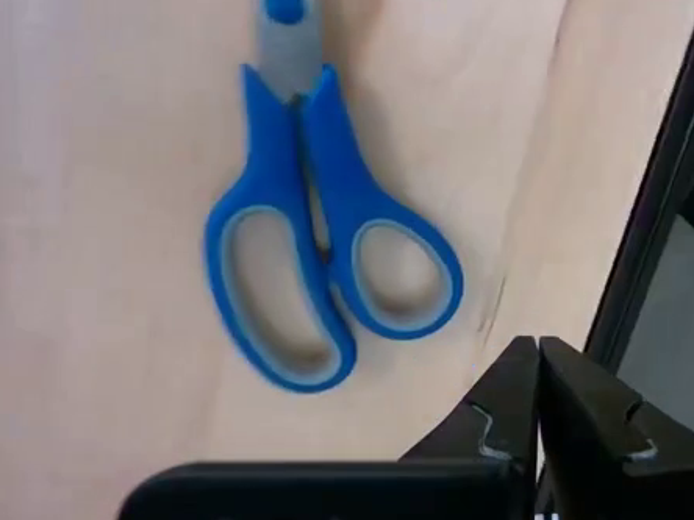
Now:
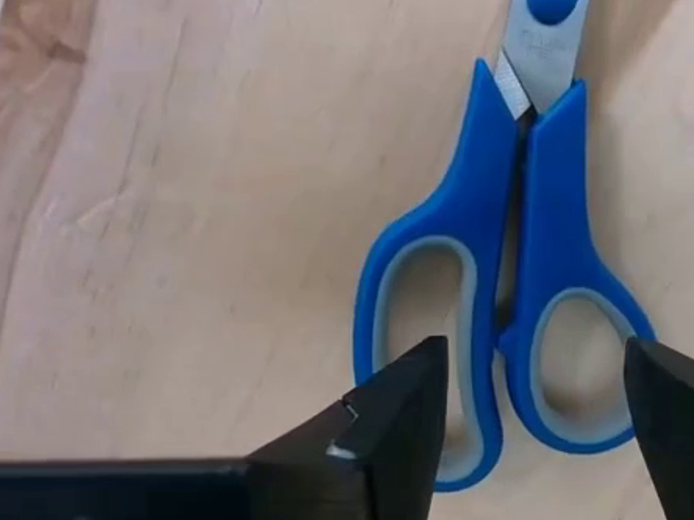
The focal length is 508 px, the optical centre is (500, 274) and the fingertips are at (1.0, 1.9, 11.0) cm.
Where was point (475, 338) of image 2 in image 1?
[307, 274]
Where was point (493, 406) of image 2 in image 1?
[340, 322]
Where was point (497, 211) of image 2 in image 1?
[293, 176]
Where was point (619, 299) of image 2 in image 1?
[411, 221]
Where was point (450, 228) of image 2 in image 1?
[261, 198]
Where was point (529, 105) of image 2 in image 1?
[293, 92]
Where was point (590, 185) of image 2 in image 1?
[361, 140]
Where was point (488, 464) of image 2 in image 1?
[348, 363]
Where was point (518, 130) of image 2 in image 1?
[289, 112]
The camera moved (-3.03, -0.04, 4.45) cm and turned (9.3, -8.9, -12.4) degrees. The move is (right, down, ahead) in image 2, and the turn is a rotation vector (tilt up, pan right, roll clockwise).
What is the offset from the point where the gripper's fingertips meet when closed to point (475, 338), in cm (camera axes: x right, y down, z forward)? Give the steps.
Same point in image 1: (307, 274)
Lens distortion: small
Corrected for the turn = (307, 274) rotated by (-9.3, 8.9, 12.4) degrees = (387, 323)
Disparity in x = 387 − 475 = -88 px
Pixels from centre = 387 − 500 = -113 px
Depth = (focal length × move right − pixels from centre × move ahead) ÷ disparity = (508 × (-3.03) − (-113) × 4.45) ÷ (-88) = (-1539.24 − (-502.85)) ÷ (-88) = -1036.39 ÷ (-88) = 11.8 cm
Right of the camera = (x − centre x) × depth ÷ focal length = (475 − 500) × 11.8 ÷ 508 = -0.6 cm
Down from the camera = (y − centre y) × depth ÷ focal length = (338 − 274) × 11.8 ÷ 508 = 1.5 cm
Offset = (right, down, depth) − fingertips = (-0.6, 1.5, 11.8) − (1.0, 1.9, 11.0) = (-1.6, -0.4, 0.8) cm
Would closing now pinch that exact spot? maybe
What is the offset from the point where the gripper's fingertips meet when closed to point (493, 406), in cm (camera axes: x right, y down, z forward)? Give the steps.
Same point in image 1: (340, 322)
Lens distortion: small
Corrected for the turn = (340, 322) rotated by (-9.3, 8.9, 12.4) degrees = (405, 376)
Disparity in x = 405 − 493 = -88 px
Pixels from centre = 405 − 500 = -95 px
Depth = (focal length × move right − pixels from centre × move ahead) ÷ disparity = (508 × (-3.03) − (-95) × 4.45) ÷ (-88) = (-1539.24 − (-422.75)) ÷ (-88) = -1116.49 ÷ (-88) = 12.7 cm
Right of the camera = (x − centre x) × depth ÷ focal length = (493 − 500) × 12.7 ÷ 508 = -0.2 cm
Down from the camera = (y − centre y) × depth ÷ focal length = (406 − 274) × 12.7 ÷ 508 = 3.3 cm
Offset = (right, down, depth) − fingertips = (-0.2, 3.3, 12.7) − (1.0, 1.9, 11.0) = (-1.2, 1.4, 1.7) cm
Would closing now pinch that exact spot? no
